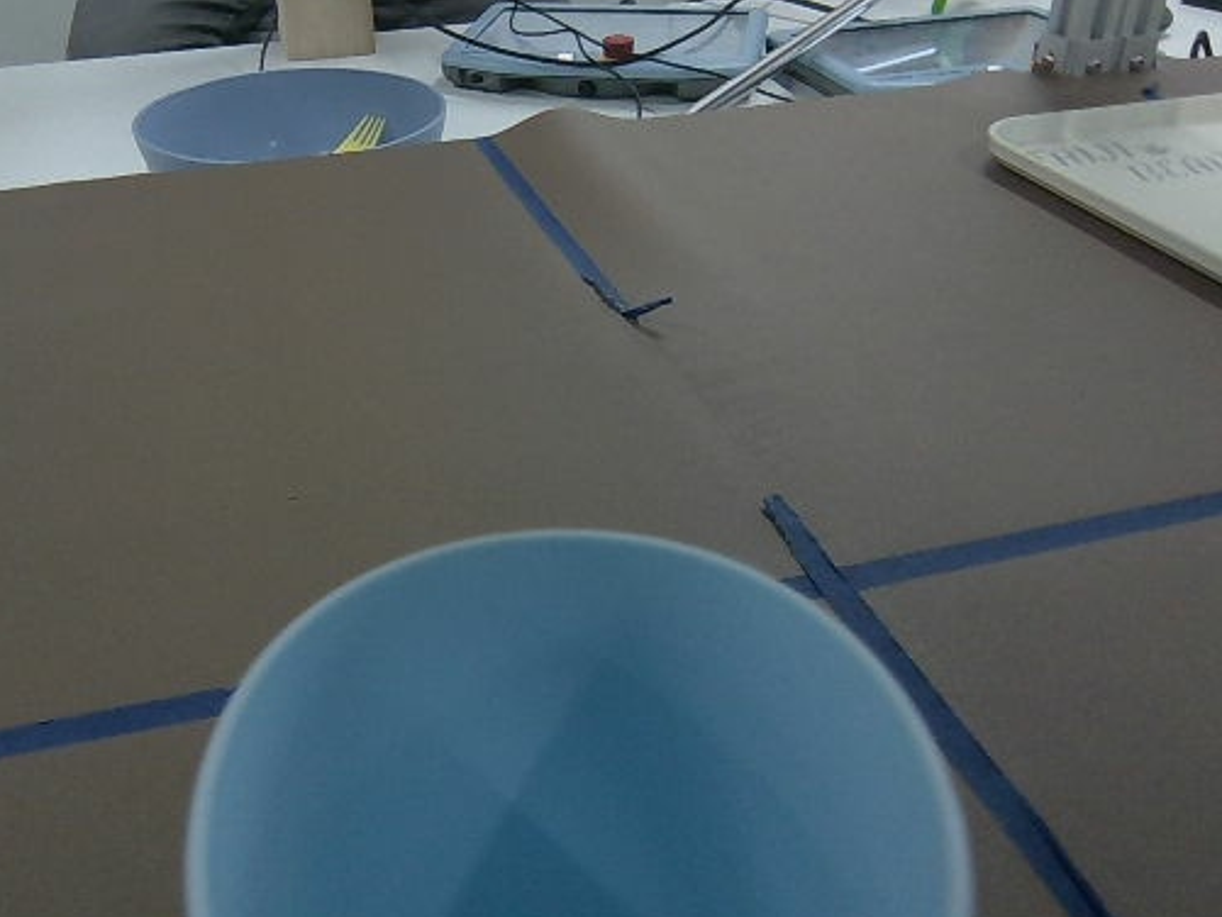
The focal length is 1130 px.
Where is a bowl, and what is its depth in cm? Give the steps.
Position in the image: (284, 113)
Edge pixels: (133, 131), (440, 96)
Size in the image = √((440 − 133)² + (131 − 96)²) = 309 px
True size ≈ 19.5 cm
Depth = focal length × true size / size in the image = 1130 × 19.5 / 309 = 71.3 cm
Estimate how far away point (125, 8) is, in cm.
127.1
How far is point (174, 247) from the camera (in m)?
0.528
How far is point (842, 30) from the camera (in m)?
1.123
